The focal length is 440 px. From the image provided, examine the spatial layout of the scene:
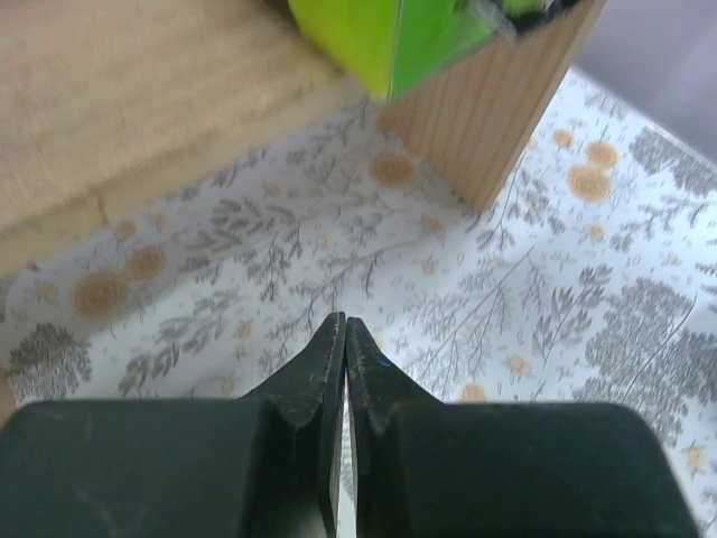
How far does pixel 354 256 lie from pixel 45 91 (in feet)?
0.808

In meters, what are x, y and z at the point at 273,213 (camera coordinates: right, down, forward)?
(-0.064, -0.050, 0.373)

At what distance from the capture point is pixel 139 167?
0.125 metres

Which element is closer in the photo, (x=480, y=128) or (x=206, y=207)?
(x=480, y=128)

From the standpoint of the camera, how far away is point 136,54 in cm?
14.5

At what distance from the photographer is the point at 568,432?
0.105ft

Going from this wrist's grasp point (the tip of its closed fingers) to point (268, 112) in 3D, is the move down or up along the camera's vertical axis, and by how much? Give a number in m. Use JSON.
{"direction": "up", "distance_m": 0.069}

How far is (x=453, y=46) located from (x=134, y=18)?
0.366 ft

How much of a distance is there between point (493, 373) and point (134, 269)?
0.286m

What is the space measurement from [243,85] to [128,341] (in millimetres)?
247

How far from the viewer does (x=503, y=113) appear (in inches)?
11.42

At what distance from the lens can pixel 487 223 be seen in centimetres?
37.6

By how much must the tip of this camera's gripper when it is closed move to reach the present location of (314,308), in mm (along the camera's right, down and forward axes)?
(-26, 9, 188)

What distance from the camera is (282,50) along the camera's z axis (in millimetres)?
149

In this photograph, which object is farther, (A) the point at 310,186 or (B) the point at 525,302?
(A) the point at 310,186

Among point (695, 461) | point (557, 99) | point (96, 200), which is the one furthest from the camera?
point (557, 99)

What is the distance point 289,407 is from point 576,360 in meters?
0.312

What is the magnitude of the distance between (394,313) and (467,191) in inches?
4.92

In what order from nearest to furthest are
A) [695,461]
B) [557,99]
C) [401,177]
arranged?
[695,461]
[401,177]
[557,99]

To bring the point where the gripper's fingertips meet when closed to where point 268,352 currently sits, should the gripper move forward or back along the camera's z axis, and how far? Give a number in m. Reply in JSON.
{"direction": "forward", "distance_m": 0.171}

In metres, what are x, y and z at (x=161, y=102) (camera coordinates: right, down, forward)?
(-0.059, -0.053, 0.136)

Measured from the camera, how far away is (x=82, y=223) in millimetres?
126

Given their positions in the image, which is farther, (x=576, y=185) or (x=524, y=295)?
(x=576, y=185)

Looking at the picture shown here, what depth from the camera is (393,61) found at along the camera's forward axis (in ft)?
0.415

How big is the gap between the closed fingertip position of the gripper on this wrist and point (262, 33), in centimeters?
10.6

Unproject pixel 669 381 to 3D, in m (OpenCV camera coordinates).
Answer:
(0.237, 0.080, 0.321)

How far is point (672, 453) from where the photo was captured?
29.9cm
